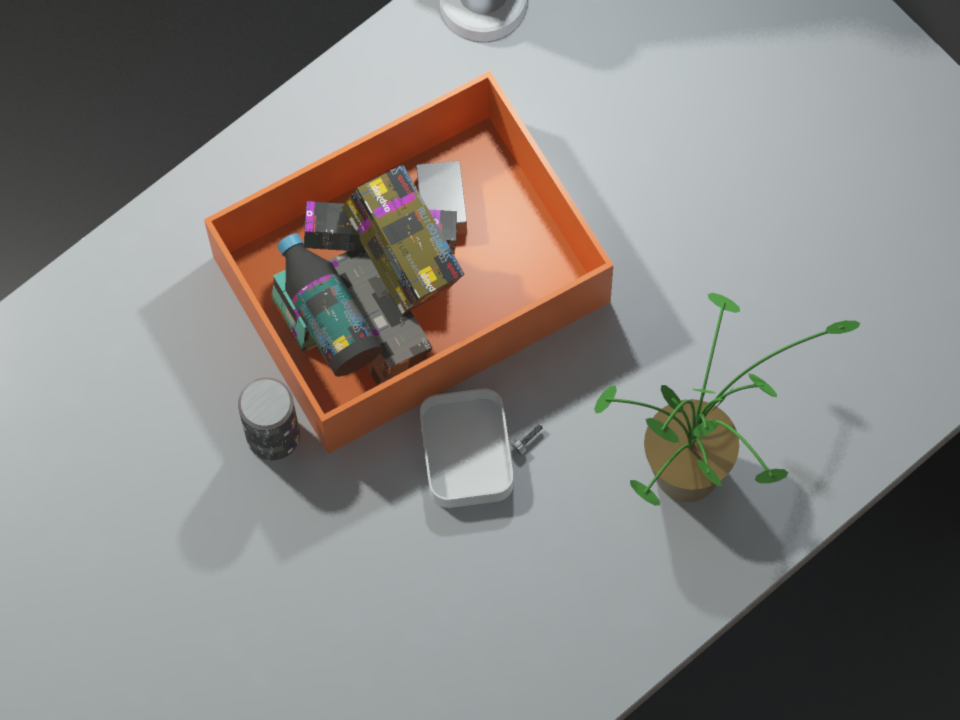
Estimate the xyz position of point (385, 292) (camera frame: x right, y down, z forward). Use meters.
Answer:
(-0.114, -0.082, 3.592)

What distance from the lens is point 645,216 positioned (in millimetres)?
3722

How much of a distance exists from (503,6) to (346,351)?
553 mm

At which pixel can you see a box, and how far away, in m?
[443,189], 3.693 m

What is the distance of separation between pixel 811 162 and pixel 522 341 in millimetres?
445

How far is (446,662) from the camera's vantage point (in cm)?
352.3

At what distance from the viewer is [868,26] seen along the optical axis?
381.1 cm

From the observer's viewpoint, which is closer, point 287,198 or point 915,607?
point 287,198

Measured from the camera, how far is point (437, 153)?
375.2 centimetres

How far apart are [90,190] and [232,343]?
3.778 ft

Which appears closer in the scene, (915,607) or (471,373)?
(471,373)

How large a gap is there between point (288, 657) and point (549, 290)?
0.563 meters

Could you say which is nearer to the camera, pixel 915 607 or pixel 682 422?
pixel 682 422

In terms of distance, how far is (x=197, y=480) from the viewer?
3.606m

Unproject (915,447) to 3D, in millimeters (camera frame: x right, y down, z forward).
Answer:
(530, 107, 3610)

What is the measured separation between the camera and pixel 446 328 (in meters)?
3.669

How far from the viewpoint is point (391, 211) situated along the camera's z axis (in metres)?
3.501

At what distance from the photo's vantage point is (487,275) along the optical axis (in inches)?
145.39

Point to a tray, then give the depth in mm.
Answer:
(466,448), 3614 mm
